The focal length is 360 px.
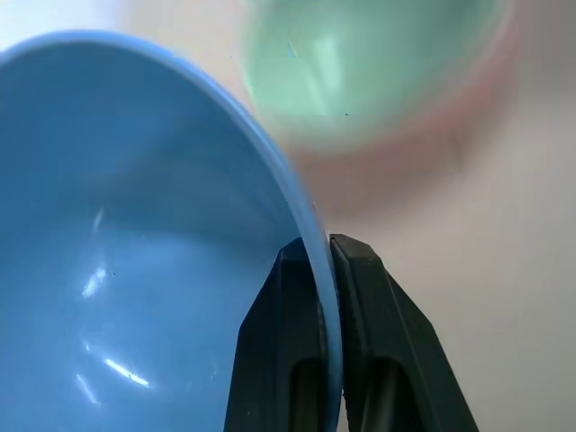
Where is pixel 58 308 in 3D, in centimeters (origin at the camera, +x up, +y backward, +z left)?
(-3.6, -13.9, 9.2)

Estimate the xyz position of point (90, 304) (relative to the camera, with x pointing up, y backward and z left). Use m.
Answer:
(-0.035, -0.139, 0.078)

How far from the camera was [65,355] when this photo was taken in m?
0.136

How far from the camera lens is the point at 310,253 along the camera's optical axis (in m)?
0.070

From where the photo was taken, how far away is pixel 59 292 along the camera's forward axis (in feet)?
0.458

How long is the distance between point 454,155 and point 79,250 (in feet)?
0.597

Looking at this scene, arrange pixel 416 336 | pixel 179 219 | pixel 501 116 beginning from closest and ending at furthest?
pixel 416 336 < pixel 179 219 < pixel 501 116

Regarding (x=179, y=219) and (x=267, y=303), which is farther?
(x=179, y=219)

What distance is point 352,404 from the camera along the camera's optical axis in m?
0.065

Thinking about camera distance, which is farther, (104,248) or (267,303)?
(104,248)

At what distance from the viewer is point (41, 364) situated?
0.442ft

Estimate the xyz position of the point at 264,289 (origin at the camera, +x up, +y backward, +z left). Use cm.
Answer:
(-1.4, -7.0, 0.5)

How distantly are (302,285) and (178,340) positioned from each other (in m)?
0.082

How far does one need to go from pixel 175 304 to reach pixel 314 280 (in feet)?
0.260

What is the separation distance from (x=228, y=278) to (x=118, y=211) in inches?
1.98

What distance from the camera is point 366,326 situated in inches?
2.40

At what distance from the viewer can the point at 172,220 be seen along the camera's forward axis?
0.414 feet

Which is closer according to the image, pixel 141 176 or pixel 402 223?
pixel 141 176

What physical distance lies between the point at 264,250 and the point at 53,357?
96mm

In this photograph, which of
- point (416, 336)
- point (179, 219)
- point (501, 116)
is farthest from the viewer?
point (501, 116)

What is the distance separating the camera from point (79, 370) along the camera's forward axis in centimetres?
13.5

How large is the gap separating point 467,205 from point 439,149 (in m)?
0.034

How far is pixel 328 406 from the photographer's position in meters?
0.064
